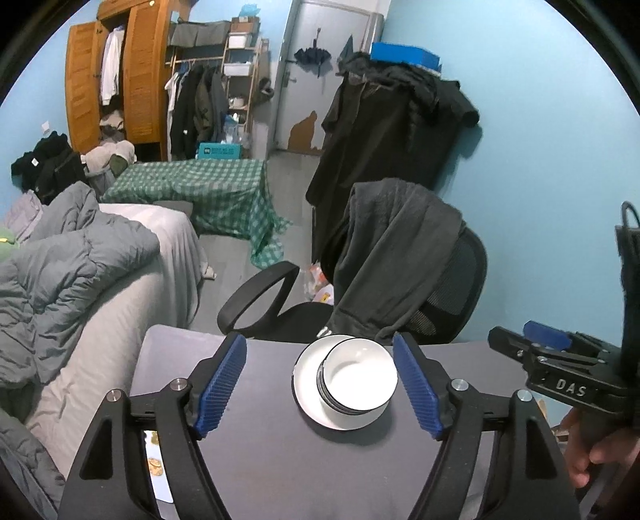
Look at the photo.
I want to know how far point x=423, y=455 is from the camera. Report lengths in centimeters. Approximately 33.0cm.
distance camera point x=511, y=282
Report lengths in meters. Approximately 0.588m.
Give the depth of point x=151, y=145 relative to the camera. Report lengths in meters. Approximately 1.560m.
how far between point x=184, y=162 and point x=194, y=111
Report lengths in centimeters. Approximately 46.4cm.
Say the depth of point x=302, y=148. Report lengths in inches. Approximately 105.6in.
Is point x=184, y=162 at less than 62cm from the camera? No.
